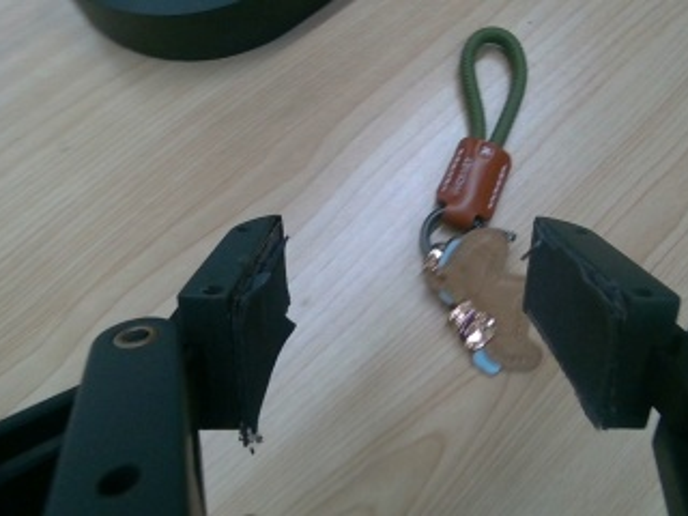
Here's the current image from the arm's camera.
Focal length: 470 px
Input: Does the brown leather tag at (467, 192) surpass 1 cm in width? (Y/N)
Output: Y
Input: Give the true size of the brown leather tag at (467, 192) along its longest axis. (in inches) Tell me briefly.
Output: The object referred to as the brown leather tag at (467, 192) is roughly 1.6 in long.
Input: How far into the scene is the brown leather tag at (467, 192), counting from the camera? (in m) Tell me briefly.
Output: The z-distance from the camera to the brown leather tag at (467, 192) is 0.198 m.
